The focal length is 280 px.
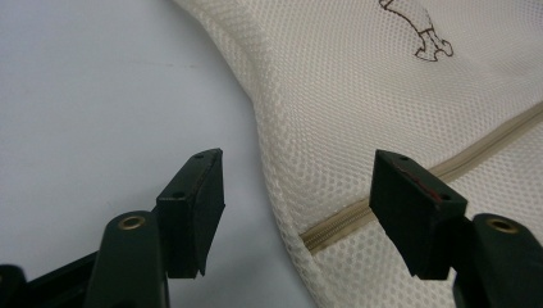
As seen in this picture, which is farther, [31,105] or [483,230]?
[31,105]

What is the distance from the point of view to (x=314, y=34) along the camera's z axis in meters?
0.204

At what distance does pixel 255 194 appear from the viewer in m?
0.144

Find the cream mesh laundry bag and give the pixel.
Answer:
[384,96]

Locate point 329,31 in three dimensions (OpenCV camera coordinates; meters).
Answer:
(0.044, -0.092, 0.209)

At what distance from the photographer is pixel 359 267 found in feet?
0.399

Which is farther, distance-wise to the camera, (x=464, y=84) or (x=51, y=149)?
(x=464, y=84)

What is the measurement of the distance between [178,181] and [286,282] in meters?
0.077

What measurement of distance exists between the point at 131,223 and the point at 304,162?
0.319 ft

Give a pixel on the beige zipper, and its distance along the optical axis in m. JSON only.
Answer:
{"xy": [333, 225], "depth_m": 0.129}

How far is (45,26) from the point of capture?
0.173m

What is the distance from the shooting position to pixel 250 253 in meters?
0.129

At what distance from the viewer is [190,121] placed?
0.524 feet

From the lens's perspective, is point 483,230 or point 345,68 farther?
point 345,68

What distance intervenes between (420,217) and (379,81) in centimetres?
15.0

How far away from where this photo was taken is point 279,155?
0.143 m

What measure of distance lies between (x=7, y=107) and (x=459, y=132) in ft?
0.894

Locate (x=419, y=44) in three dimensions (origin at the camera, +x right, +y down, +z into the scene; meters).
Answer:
(0.125, -0.092, 0.233)

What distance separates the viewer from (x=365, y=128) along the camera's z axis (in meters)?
0.179
